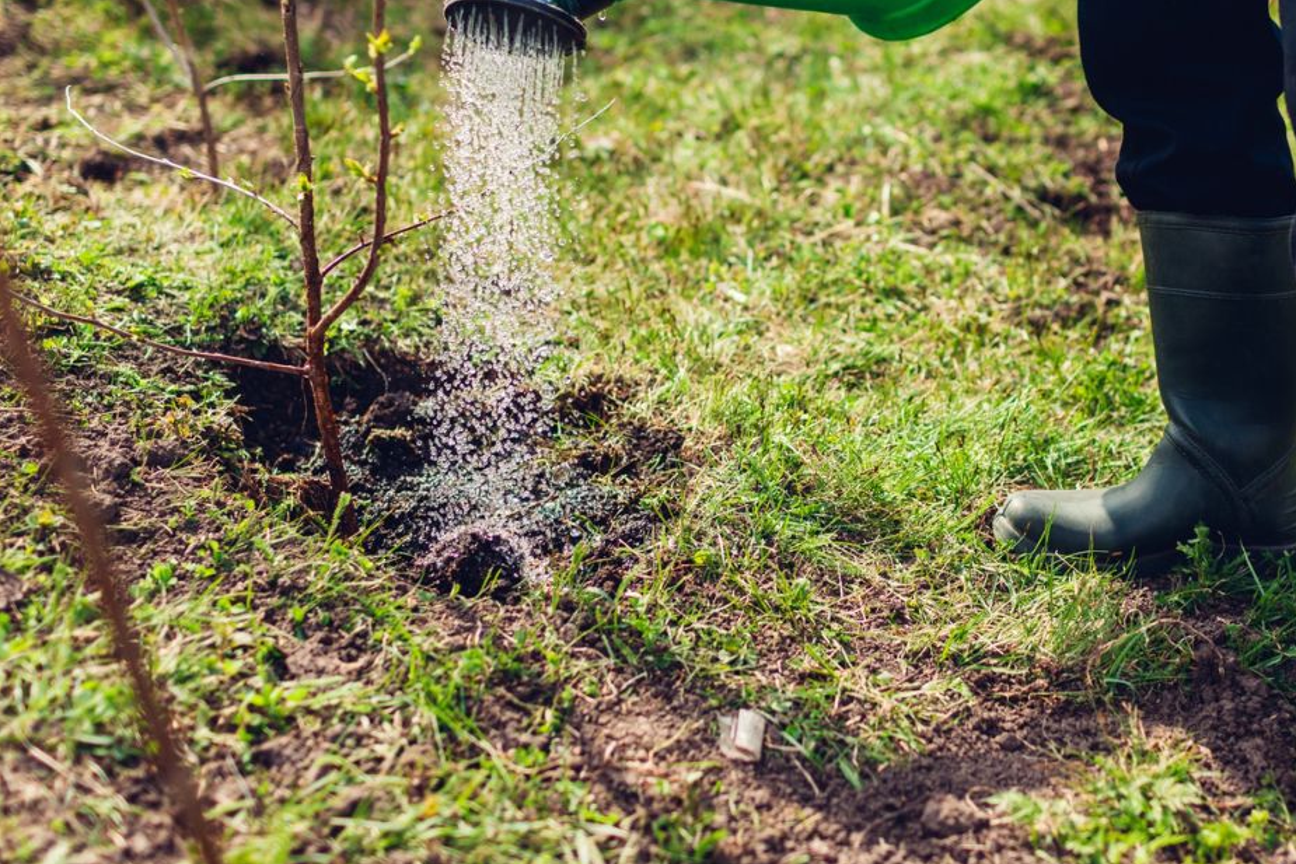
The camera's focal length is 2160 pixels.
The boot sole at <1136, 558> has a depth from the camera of 1.942 m.
